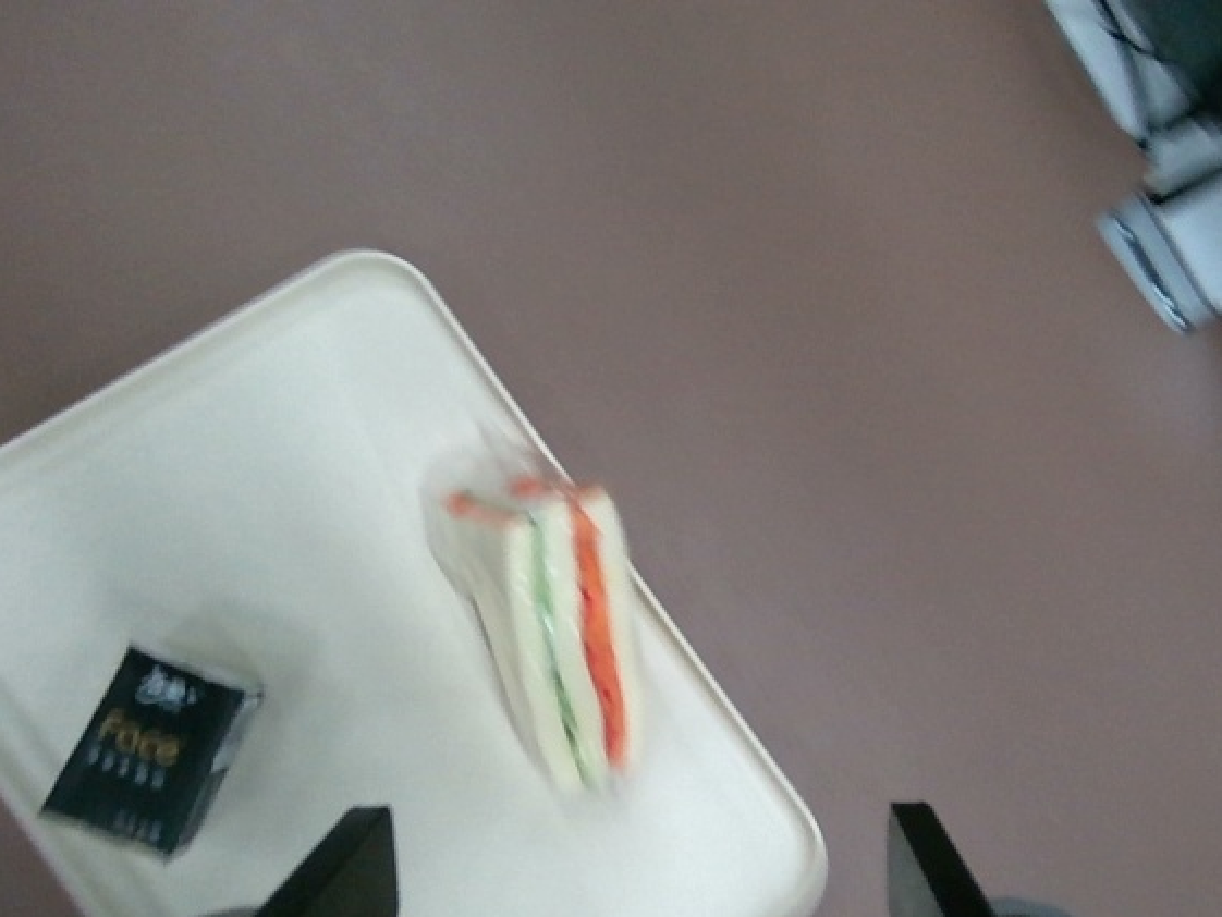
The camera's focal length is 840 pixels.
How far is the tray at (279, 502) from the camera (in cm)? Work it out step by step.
Real size ≈ 26.9 cm
Edge pixels: (81, 905), (625, 556)
Size in pixels = sqrt((625 - 81)^2 + (905 - 556)^2) = 646 px
Distance from the camera = focal length * real size / size in pixels = 840 * 26.9 / 646 = 35.0 cm
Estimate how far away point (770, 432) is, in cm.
42.4
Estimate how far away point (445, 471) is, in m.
0.393
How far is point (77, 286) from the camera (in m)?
0.378
